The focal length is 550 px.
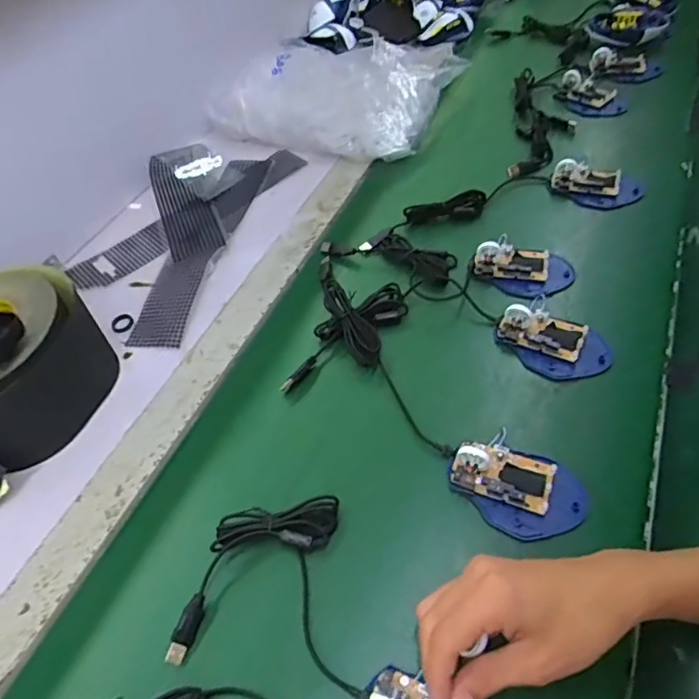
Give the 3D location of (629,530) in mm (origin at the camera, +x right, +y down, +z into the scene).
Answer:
(223, 144, 434)

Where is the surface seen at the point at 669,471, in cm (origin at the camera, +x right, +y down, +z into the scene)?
(26.2, 10.0, 44.6)

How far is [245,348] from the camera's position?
0.586m

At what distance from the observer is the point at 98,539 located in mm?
465

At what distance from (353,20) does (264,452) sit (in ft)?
3.047

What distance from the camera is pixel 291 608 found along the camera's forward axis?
0.408 m

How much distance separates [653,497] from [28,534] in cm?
52.9

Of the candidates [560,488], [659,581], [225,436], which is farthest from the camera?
[225,436]

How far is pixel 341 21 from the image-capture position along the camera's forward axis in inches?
41.90

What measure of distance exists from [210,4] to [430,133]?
0.650 m

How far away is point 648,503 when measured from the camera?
44.2cm

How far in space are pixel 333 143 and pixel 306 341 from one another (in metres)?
0.364

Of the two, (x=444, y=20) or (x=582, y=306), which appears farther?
(x=444, y=20)

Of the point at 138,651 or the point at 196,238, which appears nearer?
the point at 138,651

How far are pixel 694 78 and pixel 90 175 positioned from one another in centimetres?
92.0

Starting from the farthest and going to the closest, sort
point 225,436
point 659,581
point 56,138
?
point 56,138 → point 225,436 → point 659,581

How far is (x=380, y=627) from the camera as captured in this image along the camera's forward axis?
401 millimetres

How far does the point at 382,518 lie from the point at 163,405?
0.821ft

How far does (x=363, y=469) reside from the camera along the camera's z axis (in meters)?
0.475

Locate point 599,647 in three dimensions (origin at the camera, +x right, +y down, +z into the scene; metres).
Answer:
(0.147, 0.175, 0.320)

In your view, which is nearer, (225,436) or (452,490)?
(452,490)

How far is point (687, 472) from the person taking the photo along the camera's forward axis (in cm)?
44.8

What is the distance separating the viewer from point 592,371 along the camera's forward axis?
1.700 feet
